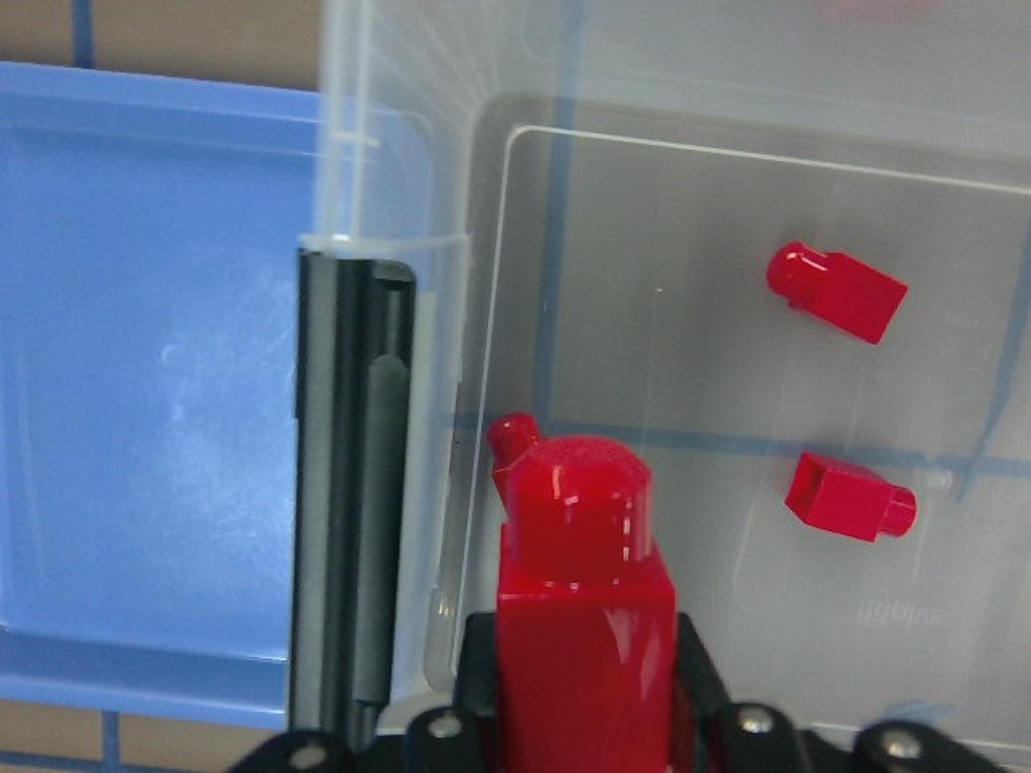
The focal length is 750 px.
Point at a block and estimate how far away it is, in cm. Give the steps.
Pixel: (580, 596)
Edges: (497, 599), (676, 594)
Size in pixels = √((676 − 497)² + (599 − 594)²) = 179 px
Physical size ≈ 3.0 cm
Distance from the camera = focal length × physical size / size in pixels = 750 × 3.0 / 179 = 12.6 cm
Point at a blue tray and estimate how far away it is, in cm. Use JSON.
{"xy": [145, 322], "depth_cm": 39.1}
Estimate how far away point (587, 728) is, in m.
0.12
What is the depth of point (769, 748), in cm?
10.5
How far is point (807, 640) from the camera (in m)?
0.42
